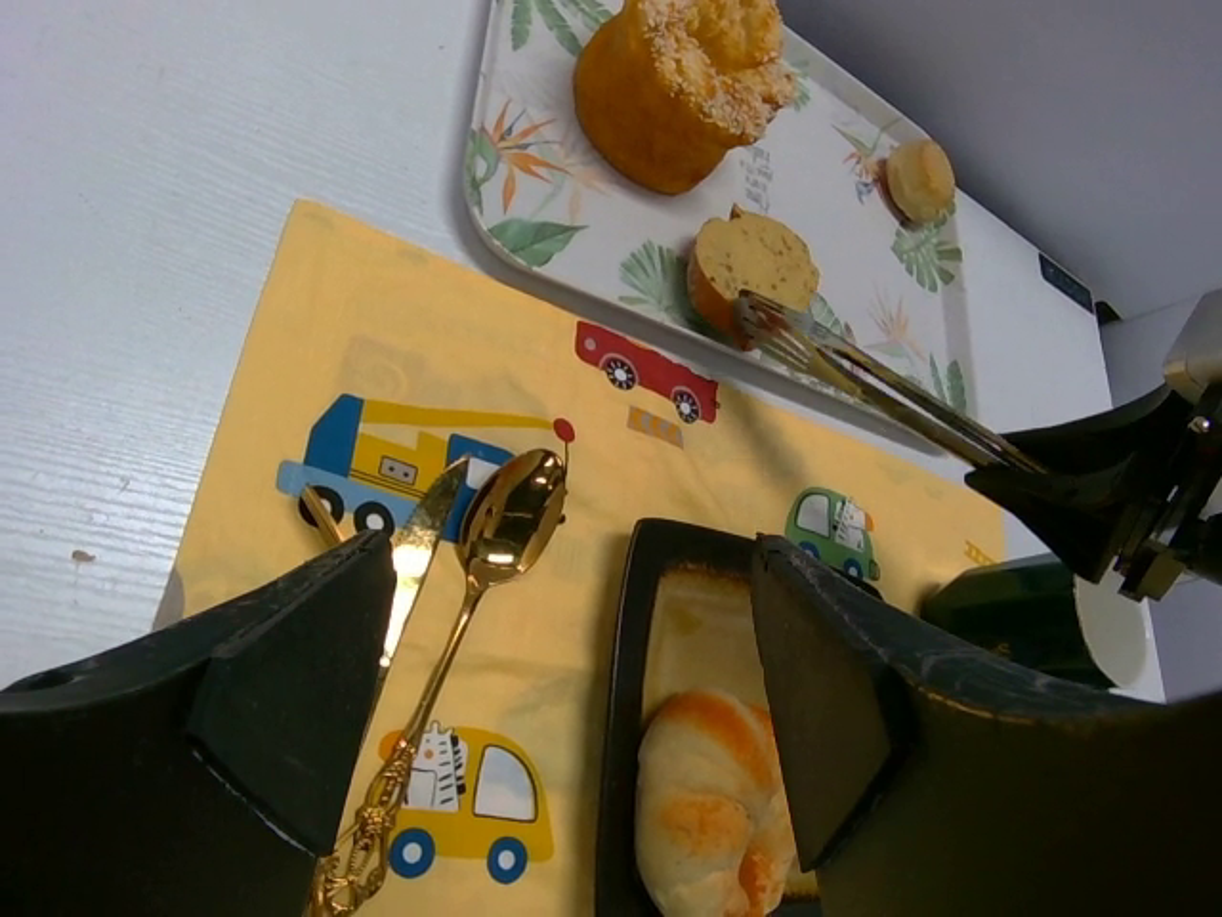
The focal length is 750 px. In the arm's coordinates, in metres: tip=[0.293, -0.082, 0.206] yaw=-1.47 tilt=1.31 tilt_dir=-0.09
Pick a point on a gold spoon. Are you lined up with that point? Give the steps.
Gold spoon: at (510, 520)
Going straight down, the gripper lands at: (310, 649)
Offset right in the picture ≈ 0.072 m
Offset up in the picture ≈ 0.059 m
Picture right, in the arm's axes = (cos(yaw), sin(yaw)) = (cos(-1.47), sin(-1.47)) = (0.101, -0.995)
Picture up, in the arm's axes = (-sin(yaw), cos(yaw)) = (0.995, 0.101)
Move = offset right · picture right + offset up · picture up = 0.072 · (0.101, -0.995) + 0.059 · (0.995, 0.101) = (0.066, -0.066) m
Goal = tip + move = (0.293, -0.082) + (0.066, -0.066) = (0.359, -0.148) m
Length of the move = √(0.066² + (-0.066)²) = 0.093 m
Lined up (within 0.02 m)? 0.093 ≥ 0.02, so no
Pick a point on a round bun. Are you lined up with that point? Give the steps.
Round bun: at (680, 81)
Going straight down, the gripper lands at: (310, 649)
Offset right in the picture ≈ 0.125 m
Offset up in the picture ≈ 0.294 m
Picture right, in the arm's axes = (cos(yaw), sin(yaw)) = (cos(-1.47), sin(-1.47)) = (0.101, -0.995)
Picture up, in the arm's axes = (-sin(yaw), cos(yaw)) = (0.995, 0.101)
Move = offset right · picture right + offset up · picture up = 0.125 · (0.101, -0.995) + 0.294 · (0.995, 0.101) = (0.305, -0.095) m
Goal = tip + move = (0.293, -0.082) + (0.305, -0.095) = (0.598, -0.177) m
Length of the move = √(0.305² + (-0.095)²) = 0.319 m
Lined up (within 0.02 m)? 0.319 ≥ 0.02, so no
